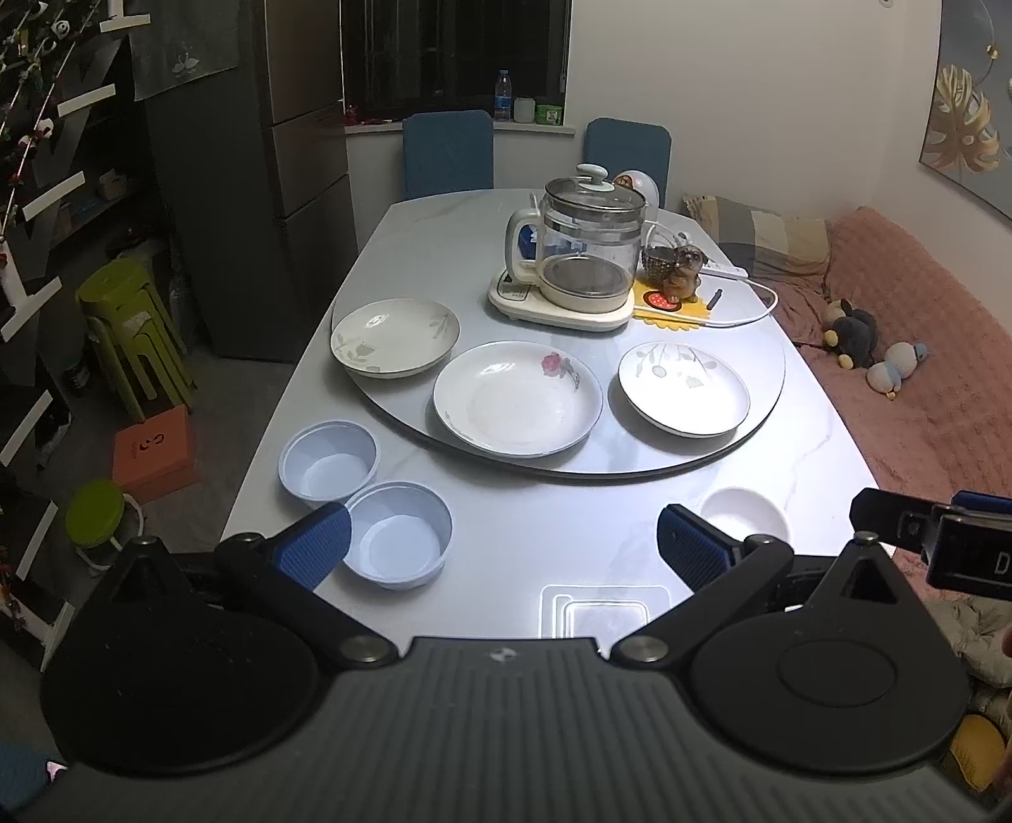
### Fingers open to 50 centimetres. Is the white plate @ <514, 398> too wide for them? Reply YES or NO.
NO.

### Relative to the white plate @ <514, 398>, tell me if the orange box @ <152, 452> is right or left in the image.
Left.

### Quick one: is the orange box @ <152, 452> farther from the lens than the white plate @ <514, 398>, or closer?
Farther.

